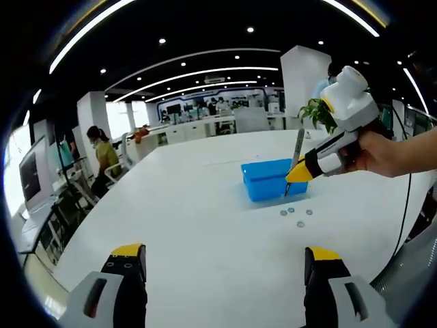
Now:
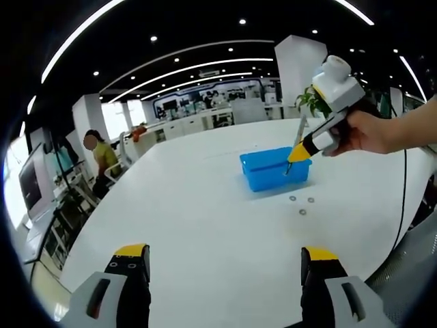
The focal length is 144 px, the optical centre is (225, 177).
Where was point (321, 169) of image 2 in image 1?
[321, 183]
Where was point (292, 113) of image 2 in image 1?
[294, 124]
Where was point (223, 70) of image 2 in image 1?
[228, 77]
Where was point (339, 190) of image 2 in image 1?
[337, 204]
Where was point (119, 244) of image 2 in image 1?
[115, 245]
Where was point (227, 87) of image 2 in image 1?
[231, 94]
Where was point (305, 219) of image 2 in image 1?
[303, 231]
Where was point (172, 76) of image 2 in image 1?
[178, 80]
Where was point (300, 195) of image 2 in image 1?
[298, 207]
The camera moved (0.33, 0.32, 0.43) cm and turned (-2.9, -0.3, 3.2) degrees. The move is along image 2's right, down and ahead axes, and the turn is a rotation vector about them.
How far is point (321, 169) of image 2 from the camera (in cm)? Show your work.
In image 1: (321, 183)
Lens distortion: too large to triangulate
Estimated depth ≈ 36.8 cm
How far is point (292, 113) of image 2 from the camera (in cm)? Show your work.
In image 1: (294, 124)
Lens distortion: too large to triangulate
Estimated depth ≈ 285.8 cm
